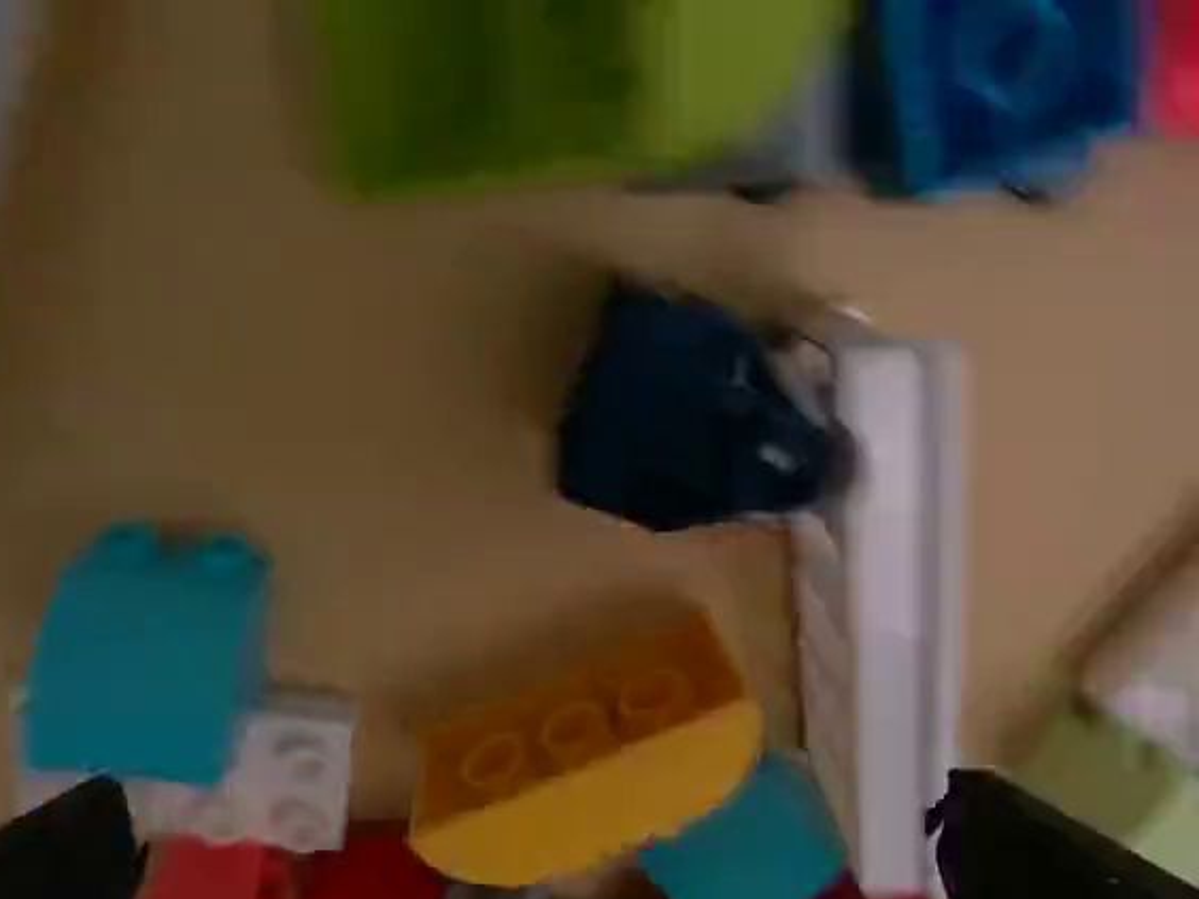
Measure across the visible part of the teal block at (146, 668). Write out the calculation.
True size: about 4.3 cm
Edge pixels: (136, 777), (159, 531)
Apparent size = sqrt((159 - 136)^2 + (777 - 531)^2) = 247 px
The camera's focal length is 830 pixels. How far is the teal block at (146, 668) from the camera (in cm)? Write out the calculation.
Distance from the camera = focal length * true size / apparent size = 830 * 4.3 / 247 = 14.4 cm
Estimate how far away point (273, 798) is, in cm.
16.6
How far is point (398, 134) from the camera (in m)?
0.118
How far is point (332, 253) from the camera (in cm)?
13.9
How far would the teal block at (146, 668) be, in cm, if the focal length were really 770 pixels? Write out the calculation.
Distance from the camera = focal length * true size / apparent size = 770 * 4.3 / 247 = 13.4 cm
